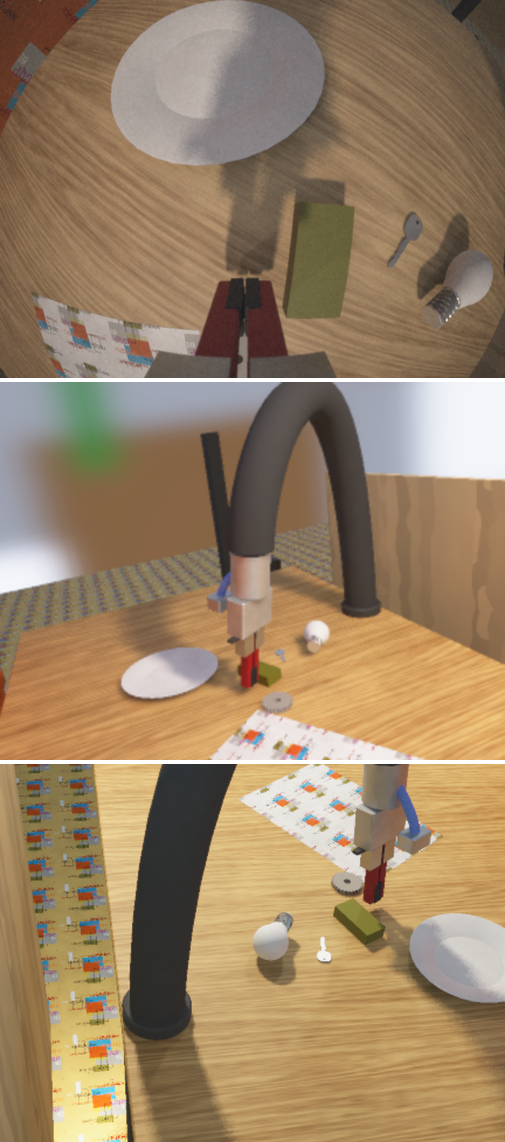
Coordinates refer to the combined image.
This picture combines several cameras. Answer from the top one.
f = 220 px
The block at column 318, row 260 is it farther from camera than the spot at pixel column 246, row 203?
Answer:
No
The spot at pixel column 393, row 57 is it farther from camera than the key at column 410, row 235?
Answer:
Yes
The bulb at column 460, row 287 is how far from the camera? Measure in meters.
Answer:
0.101 meters
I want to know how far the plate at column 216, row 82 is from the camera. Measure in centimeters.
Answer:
15.6 centimeters
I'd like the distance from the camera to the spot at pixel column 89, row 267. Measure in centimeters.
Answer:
13.8 centimeters
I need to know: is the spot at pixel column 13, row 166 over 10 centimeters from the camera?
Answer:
Yes
